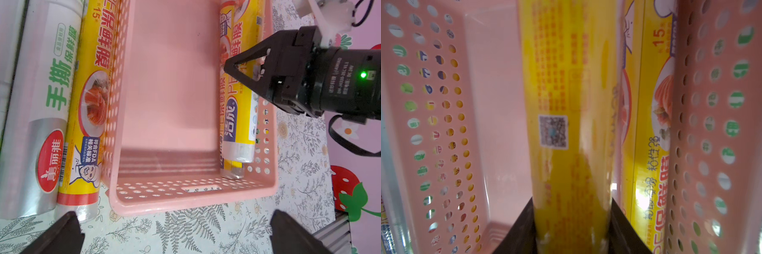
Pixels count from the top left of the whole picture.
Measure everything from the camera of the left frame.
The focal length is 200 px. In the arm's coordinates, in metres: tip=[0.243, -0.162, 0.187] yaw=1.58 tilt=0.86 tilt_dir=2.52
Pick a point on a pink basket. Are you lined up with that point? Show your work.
Pink basket: at (191, 197)
Spot straight below the gripper: (118, 184)
Offset right in the picture ≈ 0.078 m
Offset up in the picture ≈ -0.021 m
Picture right, in the arm's axes = (cos(yaw), sin(yaw)) = (cos(1.58), sin(1.58)) = (-0.009, 1.000)
Picture up, in the arm's axes = (-sin(yaw), cos(yaw)) = (-1.000, -0.009)
Move = offset right × picture right + offset up × picture up = 0.078 × (-0.009, 1.000) + (-0.021) × (-1.000, -0.009) = (0.020, 0.078) m
Target = tip + move = (0.243, -0.162) + (0.020, 0.078) = (0.263, -0.084) m
Distance to move = √(0.020² + 0.078²) = 0.081 m
Lined up (within 0.02 m)? 0.081 ≥ 0.02, so no
